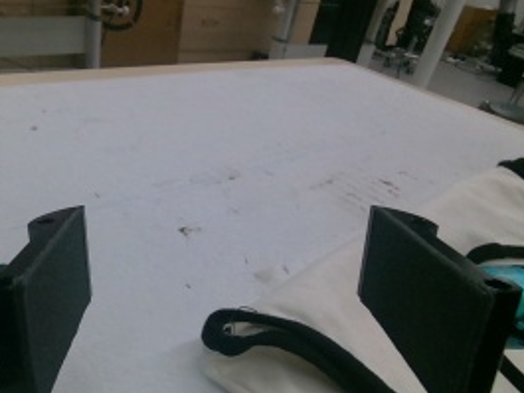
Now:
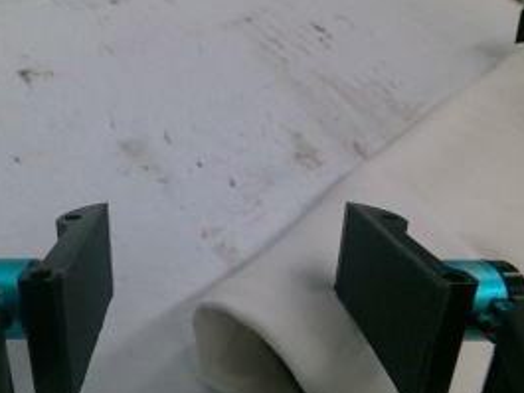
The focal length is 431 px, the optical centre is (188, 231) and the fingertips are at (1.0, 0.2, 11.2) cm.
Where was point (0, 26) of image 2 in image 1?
[162, 200]
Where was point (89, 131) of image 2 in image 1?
[231, 266]
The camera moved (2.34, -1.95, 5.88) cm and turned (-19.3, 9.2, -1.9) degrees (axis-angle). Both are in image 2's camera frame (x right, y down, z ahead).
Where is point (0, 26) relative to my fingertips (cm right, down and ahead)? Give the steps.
In image 1: (162, 200)
Lens distortion: small
Without the rotation = (162, 200) rotated by (19.3, -9.2, 1.9) degrees = (89, 39)
Shift in x = 89 − 0 = 89 px
Pixels from centre = 89 − 188 = -99 px
Depth = (focal length × move right − pixels from centre × move ahead) ÷ shift = (431 × 2.34 − (-99) × 5.88) ÷ 89 = (1008.54 − (-582.12)) ÷ 89 = 1590.66 ÷ 89 = 17.9 cm
Right of the camera = (x − centre x) × depth ÷ focal length = (0 − 188) × 17.9 ÷ 431 = -7.8 cm
Down from the camera = (y − centre y) × depth ÷ focal length = (26 − 231) × 17.9 ÷ 431 = -8.5 cm
From the fingertips = (right, down, depth) − fingertips = (-7.8, -8.5, 17.9) − (1.0, 0.2, 11.2) = (-8.8, -8.7, 6.7) cm
Is that point where the fingertips would close? no
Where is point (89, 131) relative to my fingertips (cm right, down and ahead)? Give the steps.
In image 1: (231, 266)
Lens distortion: small
Without the rotation = (231, 266) rotated by (19.3, -9.2, 1.9) degrees = (162, 118)
Shift in x = 162 − 89 = 73 px
Pixels from centre = 162 − 188 = -26 px
Depth = (focal length × move right − pixels from centre × move ahead) ÷ shift = (431 × 2.34 − (-26) × 5.88) ÷ 73 = (1008.54 − (-152.88)) ÷ 73 = 1161.42 ÷ 73 = 15.9 cm
Right of the camera = (x − centre x) × depth ÷ focal length = (89 − 188) × 15.9 ÷ 431 = -3.7 cm
Down from the camera = (y − centre y) × depth ÷ focal length = (131 − 231) × 15.9 ÷ 431 = -3.7 cm
From the fingertips = (right, down, depth) − fingertips = (-3.7, -3.7, 15.9) − (1.0, 0.2, 11.2) = (-4.7, -3.9, 4.7) cm
Is that point where the fingertips would close? no
